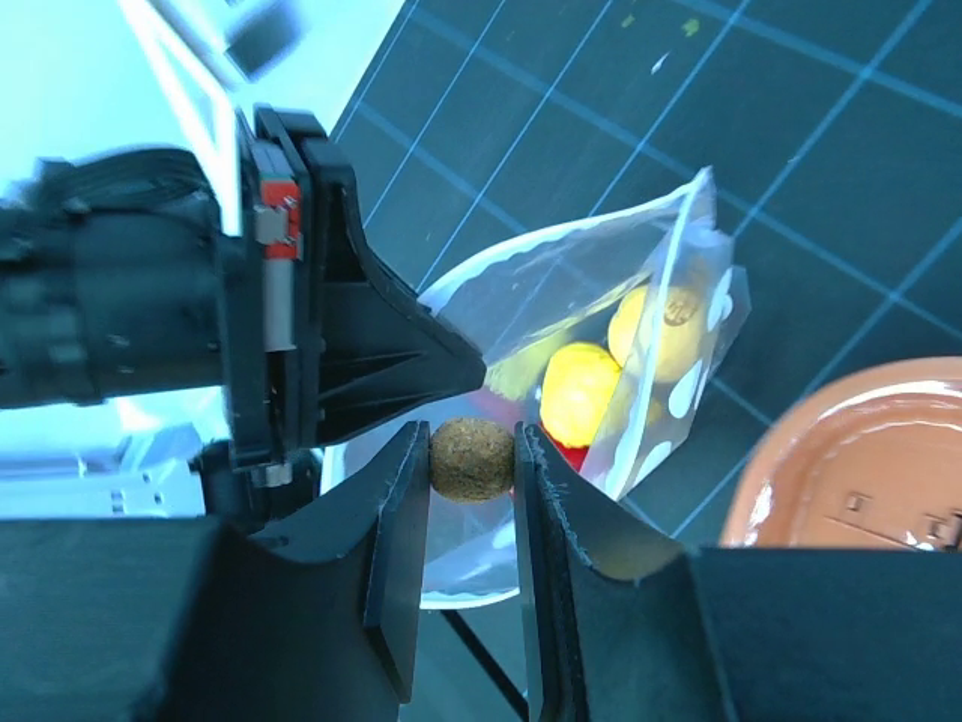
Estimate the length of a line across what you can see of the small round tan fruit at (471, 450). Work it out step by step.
Physical size ≈ 2.0 cm
Endpoints: (471, 417), (471, 503)
Size in the image = 503 - 417 = 86 px
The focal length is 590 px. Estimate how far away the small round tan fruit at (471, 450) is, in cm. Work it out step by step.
Distance = focal length · physical size / size in the image = 590 · 2.0 / 86 = 13.7 cm
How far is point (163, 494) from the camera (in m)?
0.450
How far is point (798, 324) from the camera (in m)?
0.389
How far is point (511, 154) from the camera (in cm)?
52.1
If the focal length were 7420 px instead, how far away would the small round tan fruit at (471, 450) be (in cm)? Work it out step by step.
Distance = focal length · physical size / size in the image = 7420 · 2.0 / 86 = 172.6 cm
